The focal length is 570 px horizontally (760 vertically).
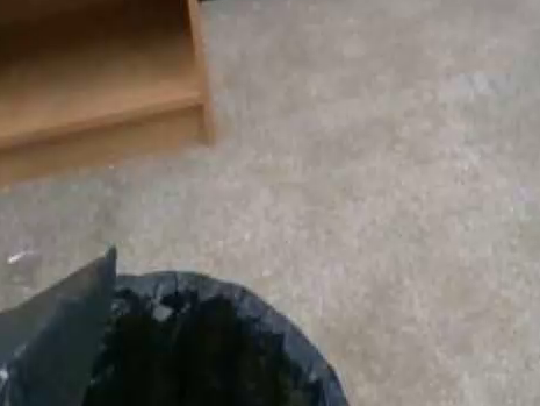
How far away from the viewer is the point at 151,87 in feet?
3.010

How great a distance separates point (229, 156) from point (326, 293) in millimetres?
272

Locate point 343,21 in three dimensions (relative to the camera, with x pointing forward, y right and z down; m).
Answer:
(1.148, 0.145, -0.263)

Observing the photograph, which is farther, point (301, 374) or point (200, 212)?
point (200, 212)

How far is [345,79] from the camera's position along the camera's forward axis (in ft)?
3.341

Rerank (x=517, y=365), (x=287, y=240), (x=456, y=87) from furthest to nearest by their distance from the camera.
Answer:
1. (x=456, y=87)
2. (x=287, y=240)
3. (x=517, y=365)

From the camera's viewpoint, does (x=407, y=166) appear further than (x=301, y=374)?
Yes

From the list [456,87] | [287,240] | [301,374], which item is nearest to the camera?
[301,374]

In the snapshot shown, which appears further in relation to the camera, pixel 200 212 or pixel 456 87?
pixel 456 87

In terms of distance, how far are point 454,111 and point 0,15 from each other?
0.820 m

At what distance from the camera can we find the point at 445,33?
3.596ft

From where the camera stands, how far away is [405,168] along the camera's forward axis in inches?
33.92

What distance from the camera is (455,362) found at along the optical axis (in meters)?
0.641

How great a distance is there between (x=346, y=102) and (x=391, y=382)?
444 millimetres

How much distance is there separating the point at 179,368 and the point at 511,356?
434mm

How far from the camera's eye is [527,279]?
708 millimetres

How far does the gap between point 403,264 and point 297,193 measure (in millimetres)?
182

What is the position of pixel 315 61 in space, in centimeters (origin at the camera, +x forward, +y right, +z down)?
(106.4, 8.4, -19.1)

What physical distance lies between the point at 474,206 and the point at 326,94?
0.309 meters

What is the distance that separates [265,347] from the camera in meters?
0.346

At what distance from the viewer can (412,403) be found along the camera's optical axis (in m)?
0.613

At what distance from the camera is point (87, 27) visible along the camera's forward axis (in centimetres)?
105.4

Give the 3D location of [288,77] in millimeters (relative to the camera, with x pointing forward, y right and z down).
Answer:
(1037, 35, -164)
